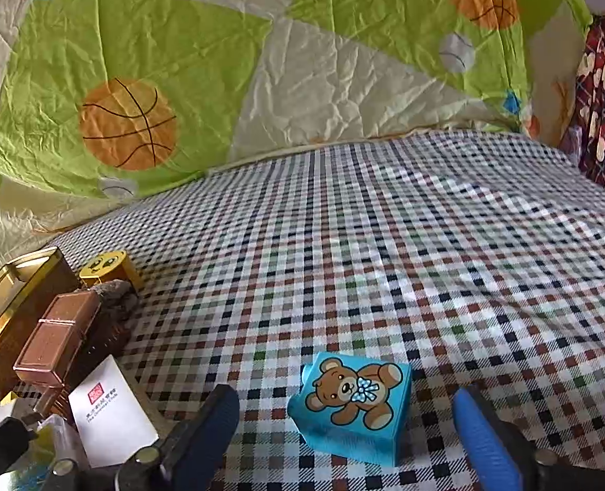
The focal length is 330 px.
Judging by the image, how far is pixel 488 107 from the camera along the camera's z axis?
0.414 m

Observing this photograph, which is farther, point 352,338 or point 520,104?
point 520,104

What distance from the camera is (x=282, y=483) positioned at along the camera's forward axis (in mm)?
103

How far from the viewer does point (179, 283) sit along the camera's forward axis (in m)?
0.248

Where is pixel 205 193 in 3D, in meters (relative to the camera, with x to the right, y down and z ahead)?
(-0.129, -0.073, 0.418)

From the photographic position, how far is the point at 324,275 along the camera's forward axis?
214 millimetres

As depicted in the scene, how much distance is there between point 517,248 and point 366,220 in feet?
0.407

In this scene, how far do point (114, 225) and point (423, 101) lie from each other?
481 mm

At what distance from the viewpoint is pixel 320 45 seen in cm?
37.8

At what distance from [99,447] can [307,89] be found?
43.9 cm

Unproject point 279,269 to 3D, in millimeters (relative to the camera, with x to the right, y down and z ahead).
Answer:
(-17, 17, 232)

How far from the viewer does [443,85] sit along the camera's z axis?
16.02 inches

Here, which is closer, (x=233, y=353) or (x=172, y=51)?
(x=233, y=353)

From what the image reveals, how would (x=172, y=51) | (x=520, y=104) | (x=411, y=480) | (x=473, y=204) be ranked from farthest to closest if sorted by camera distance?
(x=520, y=104)
(x=172, y=51)
(x=473, y=204)
(x=411, y=480)

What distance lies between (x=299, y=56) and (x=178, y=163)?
22.6 cm

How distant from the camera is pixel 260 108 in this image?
0.419m

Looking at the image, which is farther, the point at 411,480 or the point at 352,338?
the point at 352,338

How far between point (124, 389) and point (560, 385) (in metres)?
0.211

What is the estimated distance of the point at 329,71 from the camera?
15.68 inches

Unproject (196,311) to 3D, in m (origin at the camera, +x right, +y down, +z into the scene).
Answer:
(-0.074, 0.043, 0.212)

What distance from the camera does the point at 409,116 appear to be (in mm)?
433

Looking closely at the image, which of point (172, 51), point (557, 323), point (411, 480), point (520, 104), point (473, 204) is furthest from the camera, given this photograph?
point (520, 104)

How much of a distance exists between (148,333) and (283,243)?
0.410ft
